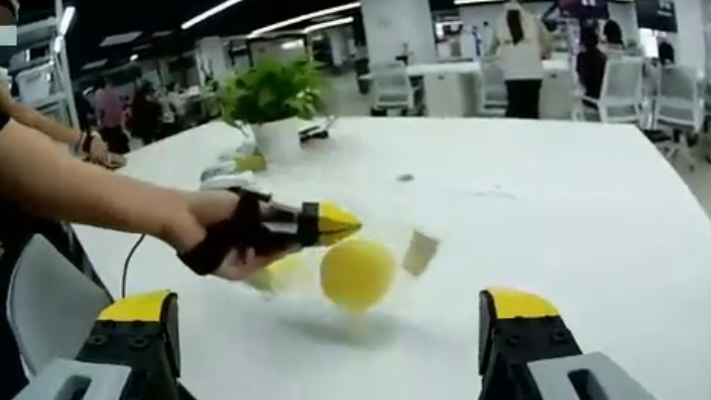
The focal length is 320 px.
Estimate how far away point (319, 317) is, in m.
0.353
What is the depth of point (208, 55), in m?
5.005
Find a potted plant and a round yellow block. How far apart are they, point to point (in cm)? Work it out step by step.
Potted plant: pixel (269, 99), depth ~ 87.3 cm
Round yellow block: pixel (360, 265), depth ~ 30.4 cm
Difference across the image ~ 32.9 cm
Depth difference = 87.3 - 30.4 = 56.9 cm
Total distance = sqrt(difference across the image**2 + depth difference**2) = sqrt(32.9**2 + 56.9**2) = 65.7 cm
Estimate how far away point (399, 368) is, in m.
0.260
